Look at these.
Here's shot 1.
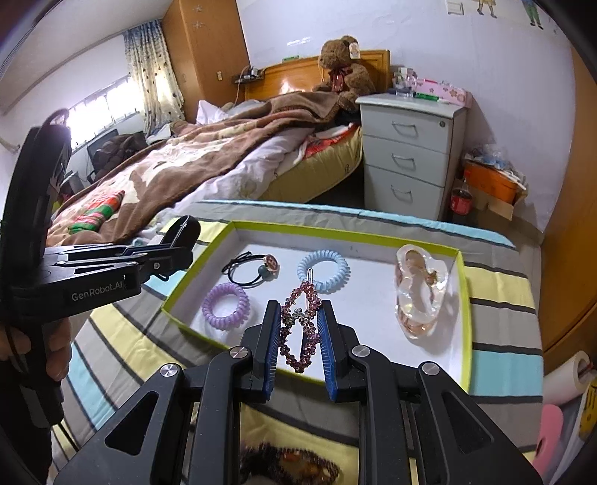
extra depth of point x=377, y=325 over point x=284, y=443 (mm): 63
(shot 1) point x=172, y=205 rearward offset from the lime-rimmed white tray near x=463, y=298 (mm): 416
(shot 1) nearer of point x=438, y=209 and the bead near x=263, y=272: bead near x=263, y=272
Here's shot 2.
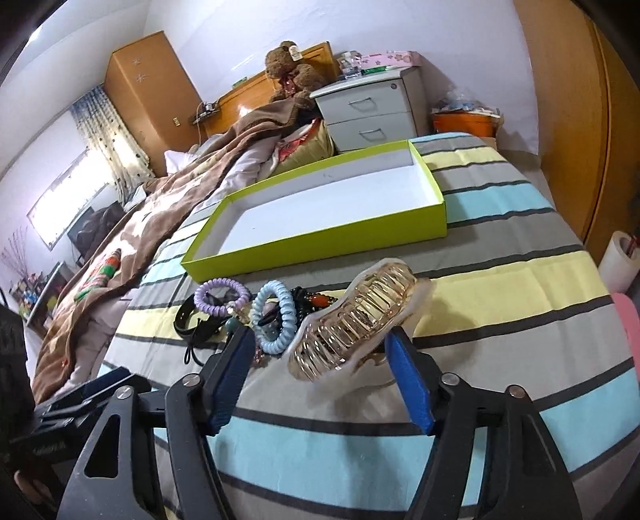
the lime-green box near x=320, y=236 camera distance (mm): 202
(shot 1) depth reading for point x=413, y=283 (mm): 178
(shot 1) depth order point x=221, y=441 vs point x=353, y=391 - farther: point x=353, y=391
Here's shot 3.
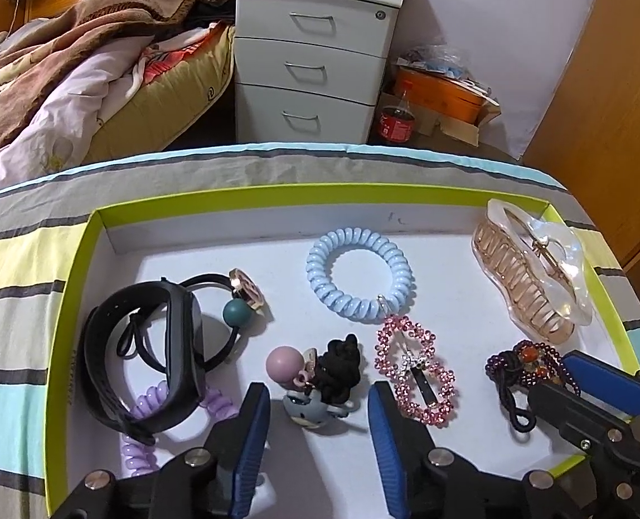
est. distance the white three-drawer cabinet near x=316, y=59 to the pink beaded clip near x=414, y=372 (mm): 834
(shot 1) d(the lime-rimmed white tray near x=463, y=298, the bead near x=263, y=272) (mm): 205
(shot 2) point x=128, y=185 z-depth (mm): 2002
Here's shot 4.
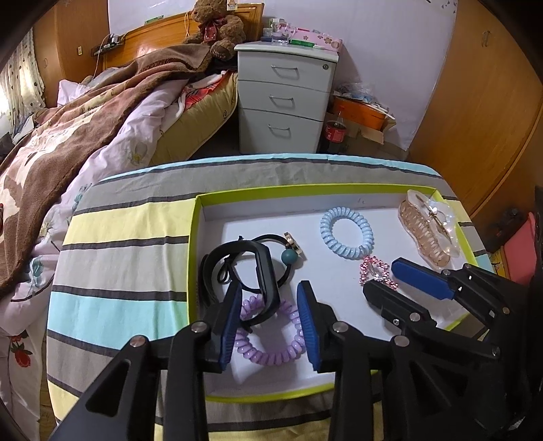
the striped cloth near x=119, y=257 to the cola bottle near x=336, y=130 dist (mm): 1005
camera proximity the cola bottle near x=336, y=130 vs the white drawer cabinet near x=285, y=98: white drawer cabinet
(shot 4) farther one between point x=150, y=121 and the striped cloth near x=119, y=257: point x=150, y=121
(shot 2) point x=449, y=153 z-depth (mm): 270
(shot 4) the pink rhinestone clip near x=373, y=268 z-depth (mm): 158
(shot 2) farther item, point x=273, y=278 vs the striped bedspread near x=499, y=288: point x=273, y=278
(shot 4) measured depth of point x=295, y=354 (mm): 126
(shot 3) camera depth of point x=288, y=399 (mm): 115
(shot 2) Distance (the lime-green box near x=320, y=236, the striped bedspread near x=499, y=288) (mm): 145
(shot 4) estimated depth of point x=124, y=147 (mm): 363
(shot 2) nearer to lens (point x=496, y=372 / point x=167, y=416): point x=167, y=416
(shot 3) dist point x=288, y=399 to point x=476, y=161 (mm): 260
